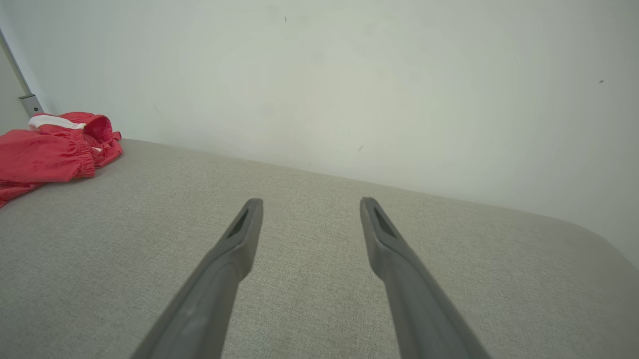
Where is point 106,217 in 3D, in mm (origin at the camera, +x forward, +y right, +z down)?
(300, -266, 50)

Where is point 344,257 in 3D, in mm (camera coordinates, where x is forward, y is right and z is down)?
(272, 29, 88)

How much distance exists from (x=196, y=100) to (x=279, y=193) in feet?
1.35

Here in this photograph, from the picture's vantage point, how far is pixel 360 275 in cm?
25.3

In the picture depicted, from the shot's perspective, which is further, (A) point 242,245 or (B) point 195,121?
(B) point 195,121

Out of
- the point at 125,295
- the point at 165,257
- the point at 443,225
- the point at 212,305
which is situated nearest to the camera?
the point at 212,305

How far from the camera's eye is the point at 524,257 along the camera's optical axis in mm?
294

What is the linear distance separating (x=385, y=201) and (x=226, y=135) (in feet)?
1.49

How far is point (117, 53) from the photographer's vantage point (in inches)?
23.92

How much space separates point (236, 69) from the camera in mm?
544

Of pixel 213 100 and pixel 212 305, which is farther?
pixel 213 100

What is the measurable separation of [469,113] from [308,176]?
0.33m

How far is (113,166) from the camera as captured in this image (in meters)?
0.41

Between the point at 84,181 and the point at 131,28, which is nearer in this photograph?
the point at 84,181

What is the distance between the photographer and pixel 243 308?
0.715 feet

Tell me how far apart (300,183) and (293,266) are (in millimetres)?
166

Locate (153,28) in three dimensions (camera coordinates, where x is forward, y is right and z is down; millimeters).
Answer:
(550, -381, -346)

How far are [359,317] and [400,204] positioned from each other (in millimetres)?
199

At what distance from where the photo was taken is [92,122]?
44.6 cm

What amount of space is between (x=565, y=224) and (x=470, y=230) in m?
0.20

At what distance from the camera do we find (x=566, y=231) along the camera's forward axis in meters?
0.36

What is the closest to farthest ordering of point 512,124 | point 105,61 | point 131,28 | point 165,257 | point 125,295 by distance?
point 125,295 < point 165,257 < point 512,124 < point 131,28 < point 105,61

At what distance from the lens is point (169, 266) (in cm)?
24.7
